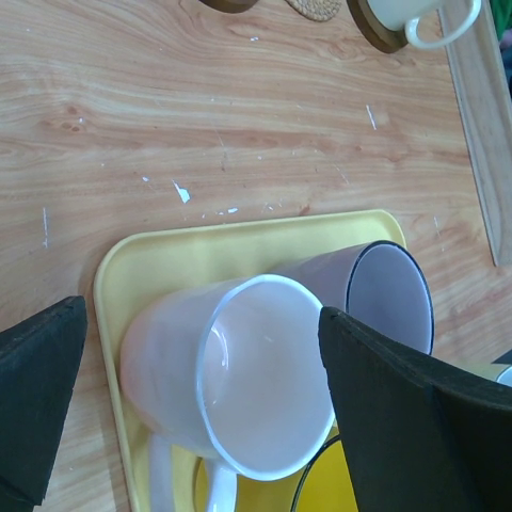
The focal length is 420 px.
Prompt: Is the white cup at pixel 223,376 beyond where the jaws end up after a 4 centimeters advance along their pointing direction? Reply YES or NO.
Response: NO.

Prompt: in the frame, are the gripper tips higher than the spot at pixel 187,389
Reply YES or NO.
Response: YES.

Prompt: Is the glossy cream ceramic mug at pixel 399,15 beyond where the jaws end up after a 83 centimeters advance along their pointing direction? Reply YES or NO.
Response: NO.

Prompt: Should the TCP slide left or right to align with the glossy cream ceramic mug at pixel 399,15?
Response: right

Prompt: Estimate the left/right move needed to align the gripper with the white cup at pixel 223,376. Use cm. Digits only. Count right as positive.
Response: 1.3

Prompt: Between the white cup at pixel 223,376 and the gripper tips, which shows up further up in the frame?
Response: The gripper tips.

